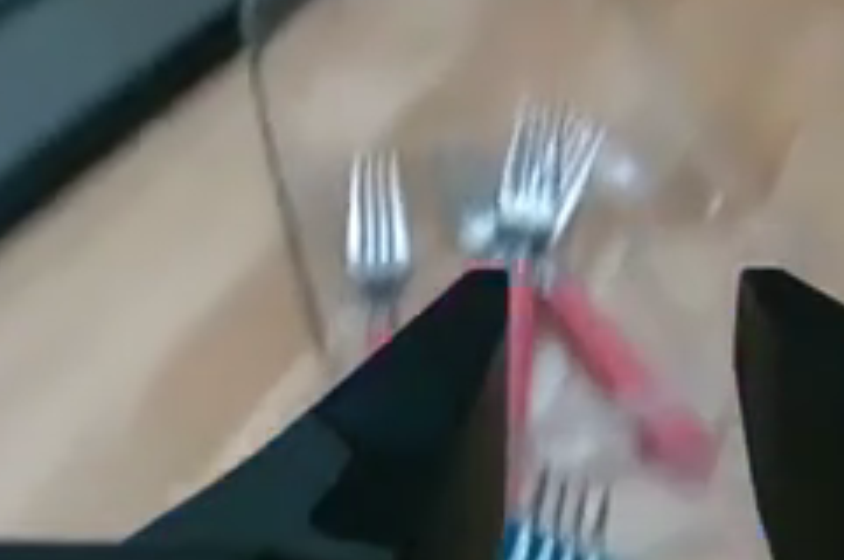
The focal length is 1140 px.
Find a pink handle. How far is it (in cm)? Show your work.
Pixel: (670, 432)
Edges: (545, 295), (706, 475)
Size in the image = √((706 - 545)² + (475 - 295)²) = 241 px
Physical size ≈ 9.5 cm
Depth = focal length · physical size / size in the image = 1140 · 9.5 / 241 = 44.9 cm
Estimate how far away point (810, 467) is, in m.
0.086
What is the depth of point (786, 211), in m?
0.544
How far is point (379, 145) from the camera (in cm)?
56.2
